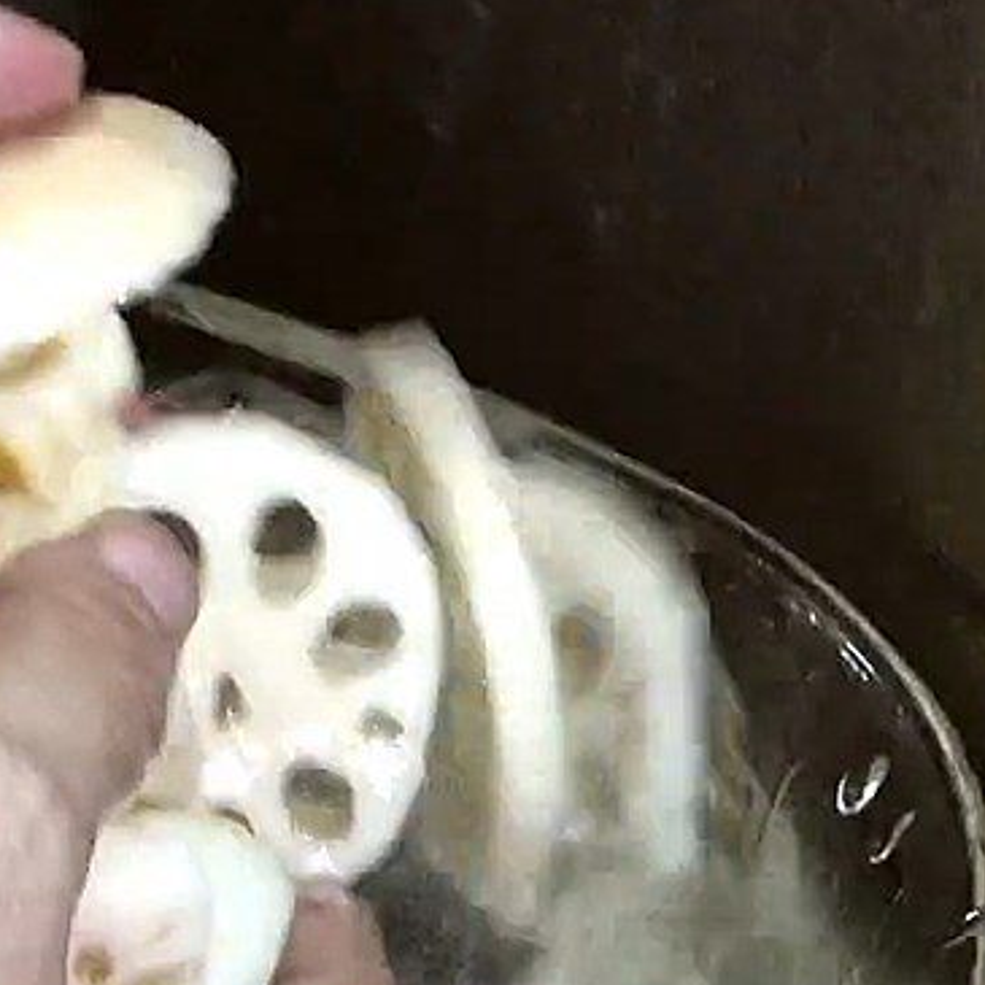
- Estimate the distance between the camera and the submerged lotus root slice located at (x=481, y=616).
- 0.485 m
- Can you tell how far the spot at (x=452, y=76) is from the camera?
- 0.564 m
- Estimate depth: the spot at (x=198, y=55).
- 0.605 m
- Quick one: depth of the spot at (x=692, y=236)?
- 0.543 m
